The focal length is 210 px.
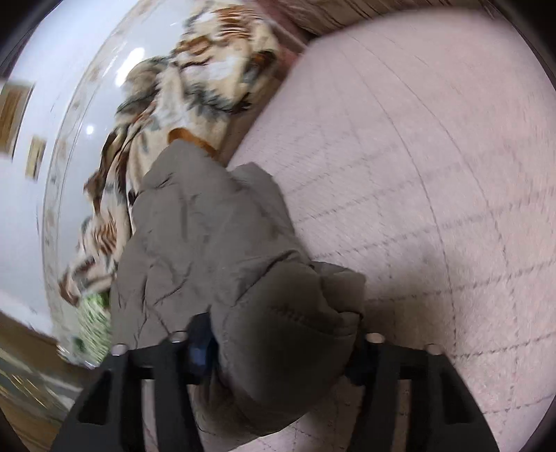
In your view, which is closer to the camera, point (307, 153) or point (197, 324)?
point (197, 324)

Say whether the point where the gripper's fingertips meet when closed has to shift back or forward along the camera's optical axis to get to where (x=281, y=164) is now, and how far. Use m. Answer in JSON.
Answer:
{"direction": "forward", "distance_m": 0.103}

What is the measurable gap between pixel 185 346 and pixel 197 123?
14.82 inches

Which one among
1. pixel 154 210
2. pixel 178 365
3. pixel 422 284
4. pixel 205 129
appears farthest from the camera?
pixel 205 129

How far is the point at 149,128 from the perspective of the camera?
36.9 centimetres

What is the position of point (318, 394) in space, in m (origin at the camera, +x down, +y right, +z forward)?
(0.067, 0.019, 0.073)

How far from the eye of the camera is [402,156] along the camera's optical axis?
11.7cm

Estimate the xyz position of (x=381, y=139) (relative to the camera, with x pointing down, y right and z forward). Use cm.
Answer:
(-7.5, 8.1, 13.4)

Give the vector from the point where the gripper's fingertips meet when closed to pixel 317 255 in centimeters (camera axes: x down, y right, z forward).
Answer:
(-2.5, 3.0, 2.5)

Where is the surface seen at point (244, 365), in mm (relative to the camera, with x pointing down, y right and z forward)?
(47, -11, 70)

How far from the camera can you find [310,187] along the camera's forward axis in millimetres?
182

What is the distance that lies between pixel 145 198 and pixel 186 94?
0.833 feet

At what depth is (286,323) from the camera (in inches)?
2.80

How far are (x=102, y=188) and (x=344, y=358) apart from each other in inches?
27.98

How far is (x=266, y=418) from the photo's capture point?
0.074m

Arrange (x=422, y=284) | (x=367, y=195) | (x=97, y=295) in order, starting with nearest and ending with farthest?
(x=422, y=284)
(x=367, y=195)
(x=97, y=295)

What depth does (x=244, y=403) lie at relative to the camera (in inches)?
2.91

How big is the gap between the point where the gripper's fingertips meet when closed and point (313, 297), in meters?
0.058

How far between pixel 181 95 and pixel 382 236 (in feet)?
1.402

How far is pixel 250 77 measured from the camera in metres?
0.303

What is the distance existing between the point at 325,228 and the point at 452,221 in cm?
9.2

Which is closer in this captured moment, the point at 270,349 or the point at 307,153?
the point at 270,349

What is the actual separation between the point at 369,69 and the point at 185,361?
294 millimetres

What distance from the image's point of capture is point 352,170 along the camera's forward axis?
0.150m

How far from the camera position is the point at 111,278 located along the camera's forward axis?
0.432 meters

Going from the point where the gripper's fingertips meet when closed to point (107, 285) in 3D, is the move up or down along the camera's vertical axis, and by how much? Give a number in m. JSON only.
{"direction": "down", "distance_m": 0.087}

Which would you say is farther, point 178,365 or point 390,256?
point 390,256
